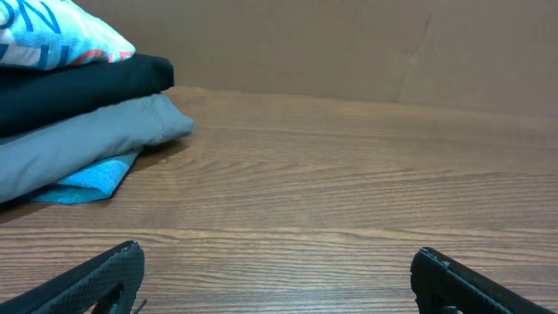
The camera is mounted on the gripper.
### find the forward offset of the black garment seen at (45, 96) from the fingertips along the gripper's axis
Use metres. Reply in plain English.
The along-axis distance from the fingertips to the black garment seen at (45, 96) works out to 0.211 metres.

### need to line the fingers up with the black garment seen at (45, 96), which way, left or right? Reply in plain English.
With the gripper as reference, the black garment seen at (45, 96) sits to the left.

